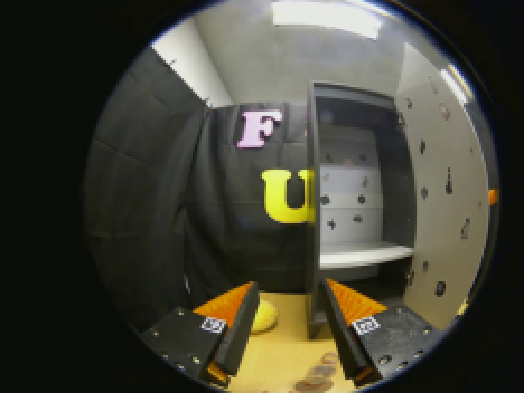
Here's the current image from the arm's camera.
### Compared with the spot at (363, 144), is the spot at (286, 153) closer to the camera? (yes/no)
No

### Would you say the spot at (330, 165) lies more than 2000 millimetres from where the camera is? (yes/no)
No

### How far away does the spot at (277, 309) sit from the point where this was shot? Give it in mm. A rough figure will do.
680

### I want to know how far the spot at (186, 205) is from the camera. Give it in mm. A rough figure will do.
1132

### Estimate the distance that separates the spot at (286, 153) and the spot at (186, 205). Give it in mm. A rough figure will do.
772

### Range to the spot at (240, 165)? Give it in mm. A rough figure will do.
1098

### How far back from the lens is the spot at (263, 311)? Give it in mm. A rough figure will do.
550

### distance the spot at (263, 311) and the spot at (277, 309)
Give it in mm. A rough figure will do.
184

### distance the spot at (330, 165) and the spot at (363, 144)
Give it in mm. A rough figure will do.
243

